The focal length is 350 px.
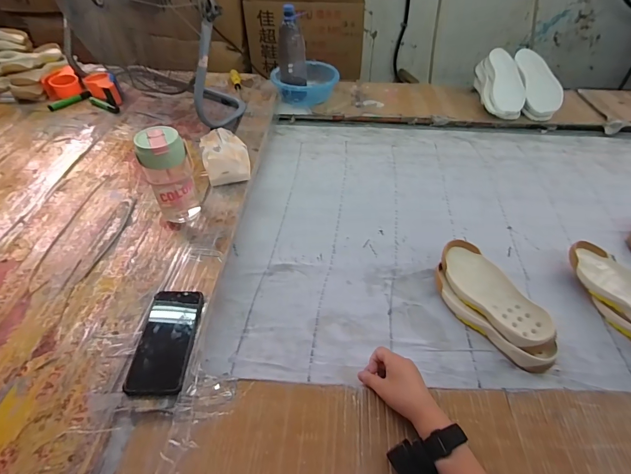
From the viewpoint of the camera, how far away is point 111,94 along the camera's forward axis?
1.09 metres

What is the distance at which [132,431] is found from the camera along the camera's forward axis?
1.583 ft

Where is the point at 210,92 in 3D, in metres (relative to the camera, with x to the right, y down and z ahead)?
(-0.333, -0.464, 1.152)

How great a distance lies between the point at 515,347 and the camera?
0.56 m

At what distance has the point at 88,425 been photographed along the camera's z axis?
488 millimetres

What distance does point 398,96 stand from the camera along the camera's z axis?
119.1 centimetres

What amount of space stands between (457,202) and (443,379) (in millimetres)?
462

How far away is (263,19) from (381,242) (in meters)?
1.67

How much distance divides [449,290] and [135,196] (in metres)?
0.70

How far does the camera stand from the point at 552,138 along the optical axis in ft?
3.57

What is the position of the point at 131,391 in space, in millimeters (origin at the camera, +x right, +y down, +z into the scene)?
(-254, 215, 505)

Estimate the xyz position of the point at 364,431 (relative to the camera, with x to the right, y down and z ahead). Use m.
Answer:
(0.069, 0.266, 0.483)

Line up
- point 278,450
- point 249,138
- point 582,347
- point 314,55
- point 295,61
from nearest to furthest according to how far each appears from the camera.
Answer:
point 278,450
point 582,347
point 249,138
point 295,61
point 314,55

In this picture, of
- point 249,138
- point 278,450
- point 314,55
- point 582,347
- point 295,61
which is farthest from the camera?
point 314,55

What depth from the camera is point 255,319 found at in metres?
0.65

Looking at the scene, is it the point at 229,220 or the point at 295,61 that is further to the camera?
the point at 295,61

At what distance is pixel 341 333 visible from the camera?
62.5 centimetres

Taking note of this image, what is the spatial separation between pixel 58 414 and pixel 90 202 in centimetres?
46.8

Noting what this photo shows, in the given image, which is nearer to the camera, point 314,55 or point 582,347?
point 582,347

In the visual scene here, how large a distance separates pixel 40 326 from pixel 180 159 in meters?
0.35

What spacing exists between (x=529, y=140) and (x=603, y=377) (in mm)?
773

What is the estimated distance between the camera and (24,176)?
869 millimetres

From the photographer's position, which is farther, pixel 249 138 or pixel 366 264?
pixel 249 138
